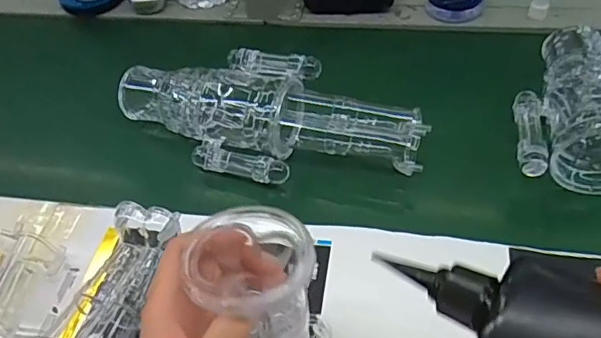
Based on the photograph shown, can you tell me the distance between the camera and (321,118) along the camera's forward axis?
479 millimetres

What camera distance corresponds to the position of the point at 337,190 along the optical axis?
1.609 ft

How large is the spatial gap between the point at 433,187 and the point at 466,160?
0.122ft

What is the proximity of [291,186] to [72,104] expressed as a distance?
0.746 m

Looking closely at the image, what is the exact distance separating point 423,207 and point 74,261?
1.005 feet

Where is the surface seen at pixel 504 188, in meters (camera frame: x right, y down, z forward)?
(0.179, 0.017, 0.468)

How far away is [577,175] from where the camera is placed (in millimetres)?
453

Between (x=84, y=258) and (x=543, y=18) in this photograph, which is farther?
(x=543, y=18)

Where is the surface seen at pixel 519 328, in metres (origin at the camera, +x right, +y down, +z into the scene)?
(0.089, 0.064, 0.215)

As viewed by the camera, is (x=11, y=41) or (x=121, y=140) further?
(x=121, y=140)

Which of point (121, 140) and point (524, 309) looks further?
point (121, 140)

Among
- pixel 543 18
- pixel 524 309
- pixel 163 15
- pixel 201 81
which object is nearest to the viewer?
pixel 524 309

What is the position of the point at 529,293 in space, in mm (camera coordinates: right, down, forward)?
(95, 51, 220)

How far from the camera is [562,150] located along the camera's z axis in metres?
0.451

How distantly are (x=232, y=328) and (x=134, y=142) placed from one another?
3.069ft

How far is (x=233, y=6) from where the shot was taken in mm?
684

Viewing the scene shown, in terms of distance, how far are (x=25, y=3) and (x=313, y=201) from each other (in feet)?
2.876

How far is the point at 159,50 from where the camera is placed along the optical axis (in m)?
0.775

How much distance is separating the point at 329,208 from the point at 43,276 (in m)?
0.246

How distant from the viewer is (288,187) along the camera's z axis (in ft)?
1.619

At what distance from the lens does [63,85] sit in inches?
41.18

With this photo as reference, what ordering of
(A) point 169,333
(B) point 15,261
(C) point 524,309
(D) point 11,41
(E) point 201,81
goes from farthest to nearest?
(D) point 11,41 → (E) point 201,81 → (B) point 15,261 → (A) point 169,333 → (C) point 524,309

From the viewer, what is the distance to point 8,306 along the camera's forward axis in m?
0.385
